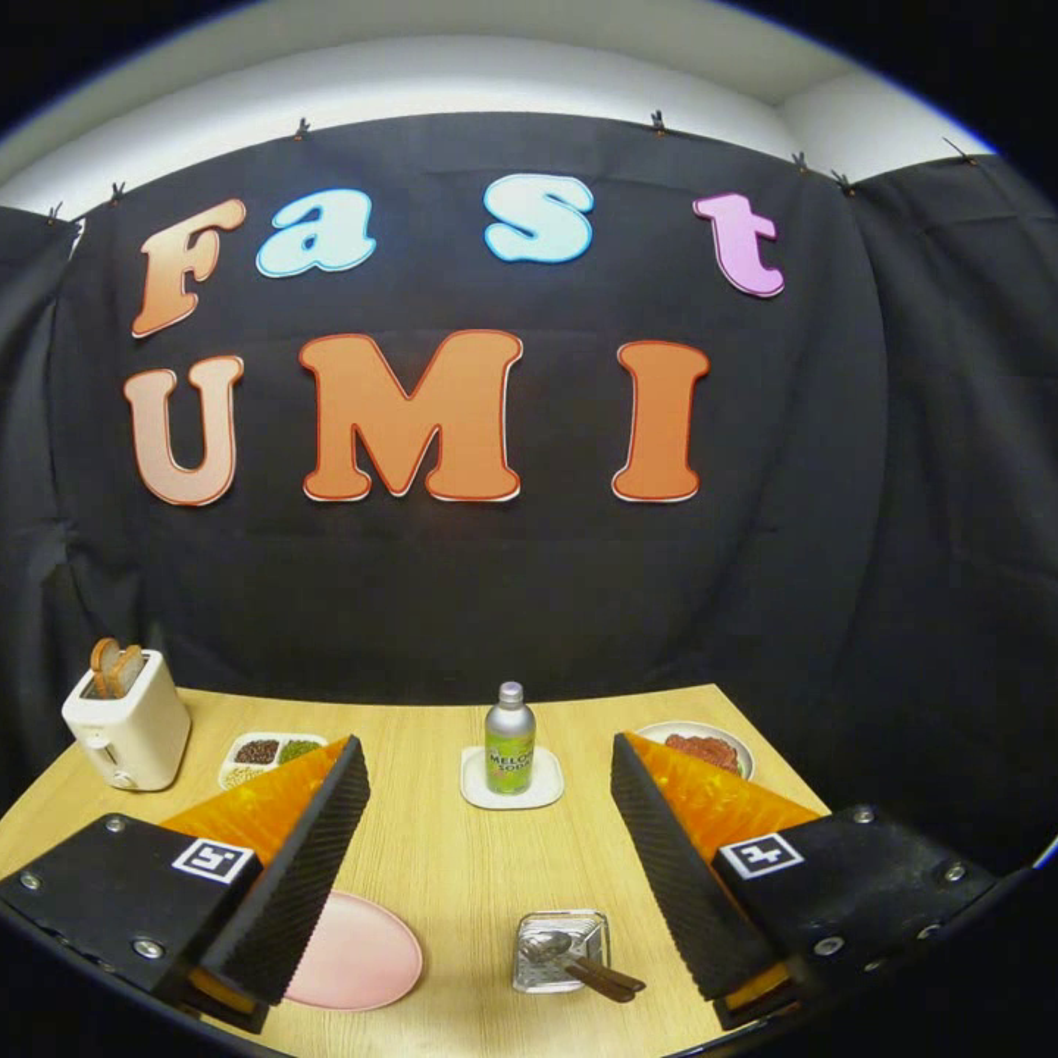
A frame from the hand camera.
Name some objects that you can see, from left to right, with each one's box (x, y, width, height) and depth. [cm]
white toaster: [62, 649, 129, 142], 44.3 cm
orange letter: [123, 356, 121, 151], 68.6 cm
orange letter: [132, 198, 113, 140], 58.8 cm
blue letter: [257, 190, 119, 88], 58.9 cm
orange letter: [298, 331, 225, 170], 69.0 cm
white divided tray: [460, 746, 104, 64], 56.3 cm
blue letter: [483, 173, 111, 90], 58.3 cm
green bottle: [485, 682, 51, 113], 49.7 cm
orange letter: [611, 341, 99, 162], 67.4 cm
bowl of red food: [636, 721, 118, 59], 57.2 cm
pink letter: [694, 192, 91, 106], 57.3 cm

